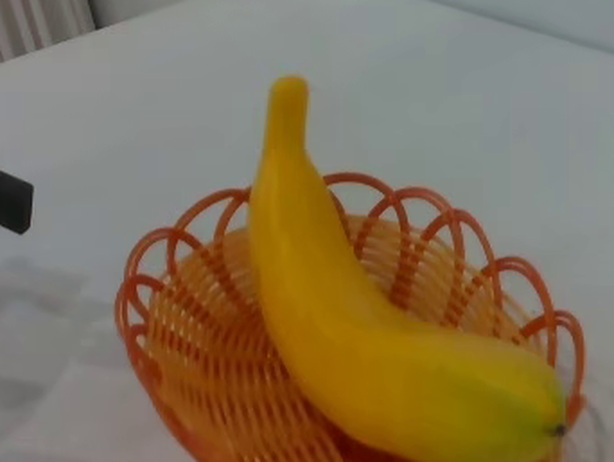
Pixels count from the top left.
[request] Tell me if pixel (474, 399) is nearer to the camera than 100 mm. (Y/N)
[reply] N.
[request] Compute the depth of pixel (182, 40) in camera coordinates. (Unit: millimeters) Leave out the unit.
[reply] 713
[request] How far is pixel (60, 304) from where the picture was taken in millimeters? Leave out the unit.
[reply] 448
[request] What distance separates pixel (90, 177) from pixel (182, 40) in millimeters? Leave out the unit.
[reply] 193
[request] If you stretched a string from pixel (584, 443) straight to pixel (474, 399), how long would it be in millimeters? Leave out the unit.
[reply] 75
[request] Depth reading at pixel (90, 177) in millimeters? Leave out the unit.
[reply] 550
